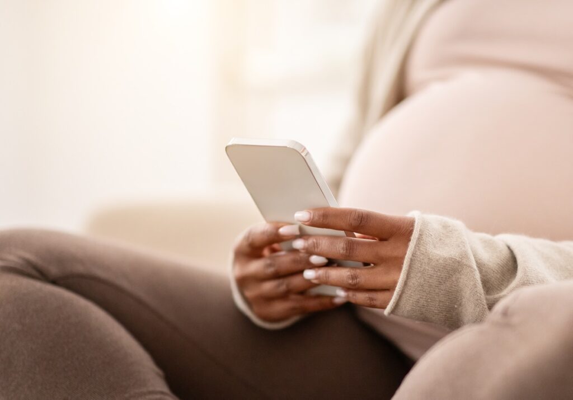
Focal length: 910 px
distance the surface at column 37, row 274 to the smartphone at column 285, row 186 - 8.1 inches
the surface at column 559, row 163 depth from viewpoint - 30.0 inches
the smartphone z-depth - 26.2 inches
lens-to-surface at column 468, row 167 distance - 31.1 inches
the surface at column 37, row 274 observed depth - 27.7 inches
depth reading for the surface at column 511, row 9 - 36.4 inches
